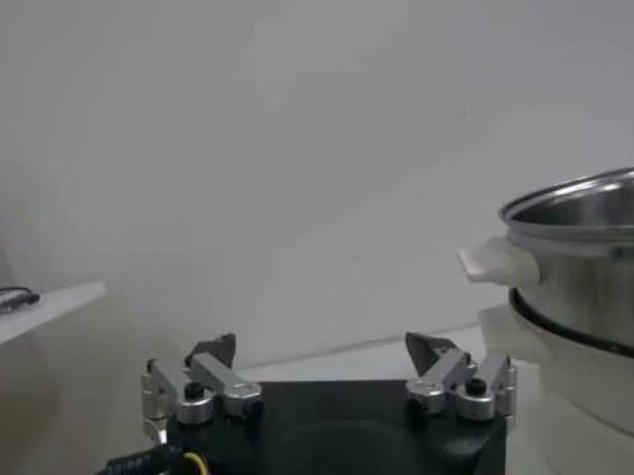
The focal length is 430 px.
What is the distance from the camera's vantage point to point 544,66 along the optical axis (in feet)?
2.019

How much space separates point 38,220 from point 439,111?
684 millimetres

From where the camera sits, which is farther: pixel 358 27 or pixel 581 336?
pixel 358 27

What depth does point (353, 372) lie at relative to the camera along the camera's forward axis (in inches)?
24.16

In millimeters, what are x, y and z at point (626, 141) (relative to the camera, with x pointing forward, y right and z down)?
(622, 443, -138)

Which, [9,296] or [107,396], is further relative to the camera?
[107,396]

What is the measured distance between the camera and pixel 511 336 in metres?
0.320

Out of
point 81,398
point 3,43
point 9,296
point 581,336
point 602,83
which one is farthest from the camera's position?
point 81,398

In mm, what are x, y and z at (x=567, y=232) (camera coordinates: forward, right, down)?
(252, 146, -3)

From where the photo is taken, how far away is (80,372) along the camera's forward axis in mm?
740

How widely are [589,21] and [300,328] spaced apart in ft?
2.014

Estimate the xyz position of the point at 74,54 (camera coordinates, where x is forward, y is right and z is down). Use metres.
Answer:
(0.663, -0.391, -0.294)

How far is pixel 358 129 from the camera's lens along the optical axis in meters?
0.648

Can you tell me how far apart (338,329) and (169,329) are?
11.41 inches

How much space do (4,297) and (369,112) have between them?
578 millimetres

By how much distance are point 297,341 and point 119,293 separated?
1.041ft

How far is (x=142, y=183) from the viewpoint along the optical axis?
26.95 inches

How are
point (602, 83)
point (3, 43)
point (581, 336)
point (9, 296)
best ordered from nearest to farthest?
point (581, 336) → point (9, 296) → point (602, 83) → point (3, 43)

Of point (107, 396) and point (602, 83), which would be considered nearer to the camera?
point (602, 83)

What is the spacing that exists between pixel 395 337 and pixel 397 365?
0.285 ft

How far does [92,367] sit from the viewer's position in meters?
0.737

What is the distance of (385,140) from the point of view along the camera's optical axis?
64.7 centimetres

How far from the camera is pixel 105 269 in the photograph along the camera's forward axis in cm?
71.0
